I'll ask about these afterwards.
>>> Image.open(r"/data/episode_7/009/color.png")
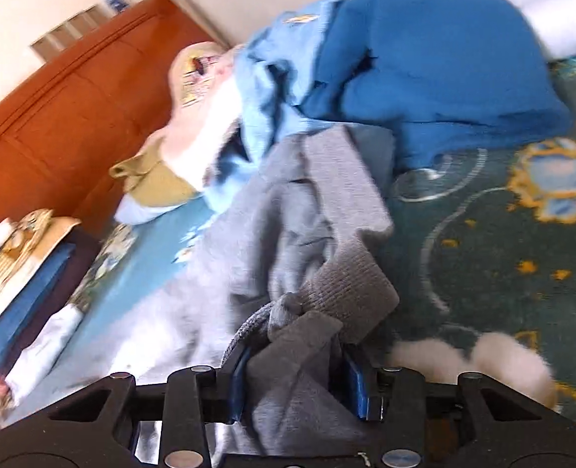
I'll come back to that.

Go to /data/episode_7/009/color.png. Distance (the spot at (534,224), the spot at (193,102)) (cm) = 49
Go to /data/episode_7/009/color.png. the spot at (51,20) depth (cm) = 119
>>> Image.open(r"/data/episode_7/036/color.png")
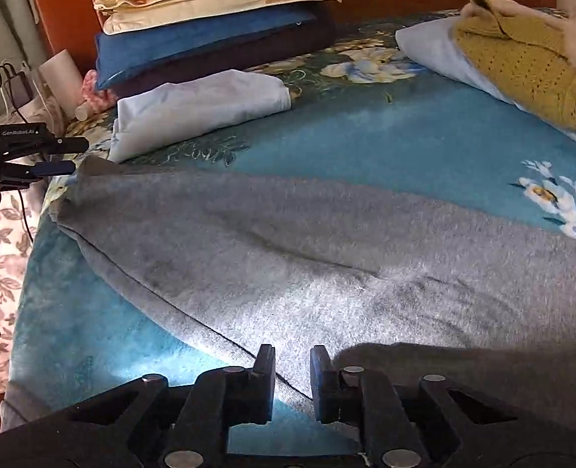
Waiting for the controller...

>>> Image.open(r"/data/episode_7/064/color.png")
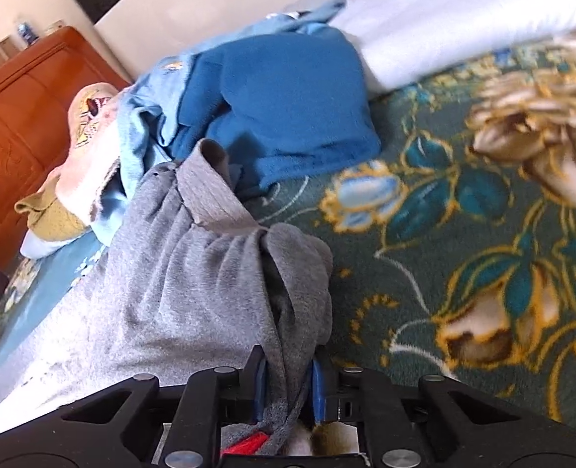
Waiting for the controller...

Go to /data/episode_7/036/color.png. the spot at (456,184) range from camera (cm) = 31
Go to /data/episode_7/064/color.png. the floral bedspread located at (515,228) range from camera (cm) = 17
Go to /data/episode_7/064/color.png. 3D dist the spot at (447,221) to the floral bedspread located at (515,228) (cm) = 4
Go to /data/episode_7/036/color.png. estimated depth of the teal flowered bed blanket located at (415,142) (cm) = 37
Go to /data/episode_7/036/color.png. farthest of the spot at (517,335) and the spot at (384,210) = spot at (384,210)
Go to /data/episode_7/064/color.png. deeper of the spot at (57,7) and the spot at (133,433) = spot at (57,7)
